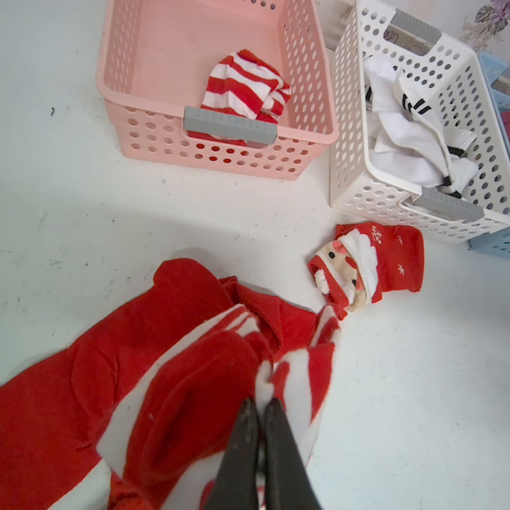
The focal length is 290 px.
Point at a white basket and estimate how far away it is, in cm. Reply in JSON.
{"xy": [447, 78], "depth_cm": 46.6}
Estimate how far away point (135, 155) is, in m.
0.284
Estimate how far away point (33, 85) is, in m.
0.288
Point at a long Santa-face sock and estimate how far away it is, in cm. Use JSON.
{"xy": [61, 415], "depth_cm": 20.1}
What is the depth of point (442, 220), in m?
0.328
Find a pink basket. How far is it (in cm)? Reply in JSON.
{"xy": [166, 39], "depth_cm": 36.0}
